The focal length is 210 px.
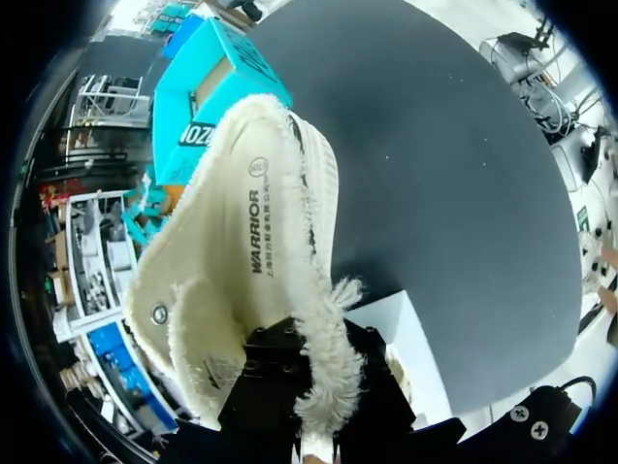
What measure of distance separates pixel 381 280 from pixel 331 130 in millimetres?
258

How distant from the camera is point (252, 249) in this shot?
0.125 meters

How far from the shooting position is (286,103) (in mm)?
320

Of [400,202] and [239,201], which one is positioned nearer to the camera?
[239,201]

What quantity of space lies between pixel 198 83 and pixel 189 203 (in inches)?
26.56

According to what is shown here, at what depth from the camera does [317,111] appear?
0.319m

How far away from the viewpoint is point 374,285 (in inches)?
12.17

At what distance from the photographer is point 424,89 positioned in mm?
226

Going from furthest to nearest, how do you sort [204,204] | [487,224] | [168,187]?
[168,187], [487,224], [204,204]

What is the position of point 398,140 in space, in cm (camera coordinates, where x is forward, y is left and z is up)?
(26.3, -13.1, 13.8)

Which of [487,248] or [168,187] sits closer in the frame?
[487,248]

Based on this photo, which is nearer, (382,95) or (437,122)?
(437,122)

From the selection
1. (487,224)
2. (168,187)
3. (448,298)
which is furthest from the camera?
(168,187)

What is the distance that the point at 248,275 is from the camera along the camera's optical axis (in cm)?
12.7

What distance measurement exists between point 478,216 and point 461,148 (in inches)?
4.05

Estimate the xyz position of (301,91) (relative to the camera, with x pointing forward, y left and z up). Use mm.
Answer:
(329, 18, 271)

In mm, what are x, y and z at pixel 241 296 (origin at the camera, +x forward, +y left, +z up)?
(129, 46, -43)

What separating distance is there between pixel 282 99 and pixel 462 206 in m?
0.338

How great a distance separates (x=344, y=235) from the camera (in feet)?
1.064

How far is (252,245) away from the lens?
12.4cm

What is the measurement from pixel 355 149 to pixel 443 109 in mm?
162

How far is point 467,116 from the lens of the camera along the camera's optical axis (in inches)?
7.92

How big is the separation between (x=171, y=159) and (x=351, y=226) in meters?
0.346
